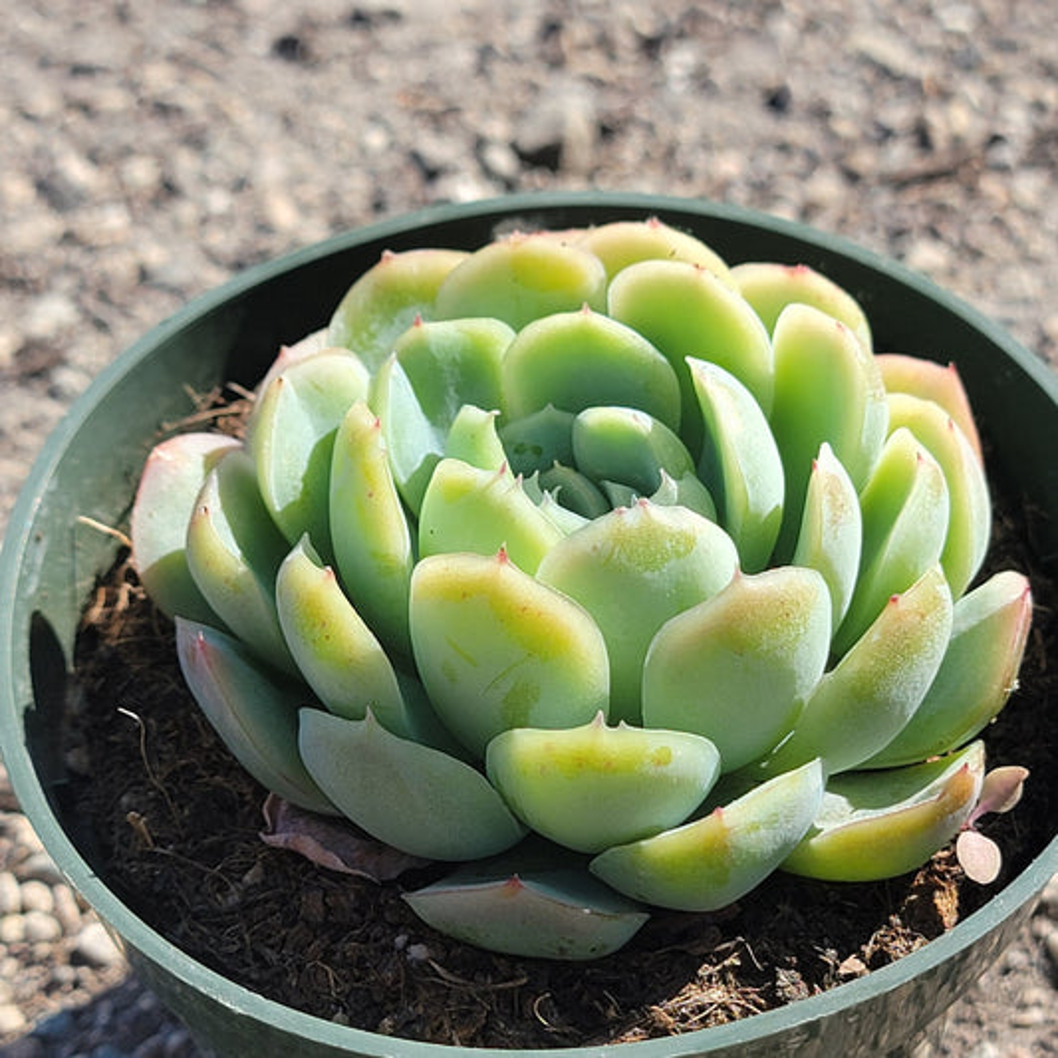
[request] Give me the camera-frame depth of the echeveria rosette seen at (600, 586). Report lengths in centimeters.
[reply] Looking through the camera, the echeveria rosette seen at (600, 586) is about 19.9 cm away.
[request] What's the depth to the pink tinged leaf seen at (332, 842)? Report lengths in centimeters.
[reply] Looking through the camera, the pink tinged leaf seen at (332, 842) is about 21.9 cm away.
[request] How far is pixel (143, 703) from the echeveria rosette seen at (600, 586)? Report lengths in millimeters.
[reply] The vector from pixel (143, 703) to the echeveria rosette seen at (600, 586) has a length of 64 mm.
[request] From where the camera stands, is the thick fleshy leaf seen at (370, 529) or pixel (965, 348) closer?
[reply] In the depth comparison of the thick fleshy leaf seen at (370, 529) and pixel (965, 348), the closer one is the thick fleshy leaf seen at (370, 529).
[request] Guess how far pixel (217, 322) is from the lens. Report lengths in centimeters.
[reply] From the lens, pixel (217, 322) is about 25.9 cm away.
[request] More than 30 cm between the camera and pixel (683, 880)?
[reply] No
